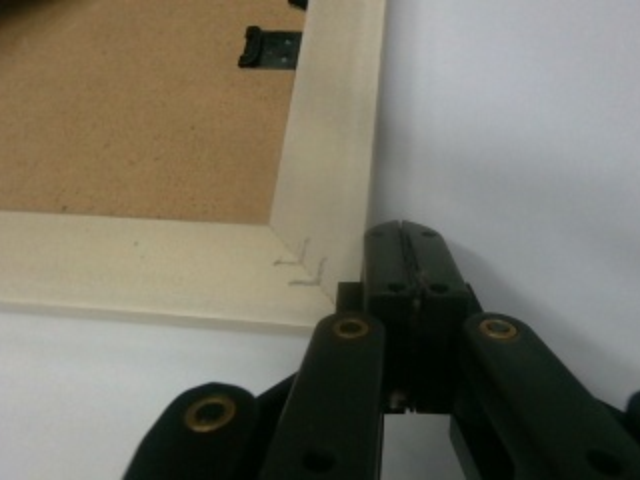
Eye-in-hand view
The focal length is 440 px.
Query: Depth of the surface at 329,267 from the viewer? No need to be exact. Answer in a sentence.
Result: The depth of the surface at 329,267 is 11 cm.
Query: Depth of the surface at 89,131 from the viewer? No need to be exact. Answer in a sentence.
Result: The depth of the surface at 89,131 is 17 cm.
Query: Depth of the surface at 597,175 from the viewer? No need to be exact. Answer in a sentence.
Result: The depth of the surface at 597,175 is 13 cm.
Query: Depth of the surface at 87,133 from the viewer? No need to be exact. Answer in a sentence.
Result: The depth of the surface at 87,133 is 17 cm.
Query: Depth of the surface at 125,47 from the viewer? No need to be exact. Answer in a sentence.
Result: The depth of the surface at 125,47 is 18 cm.
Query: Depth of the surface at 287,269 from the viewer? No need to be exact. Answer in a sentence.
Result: The depth of the surface at 287,269 is 11 cm.
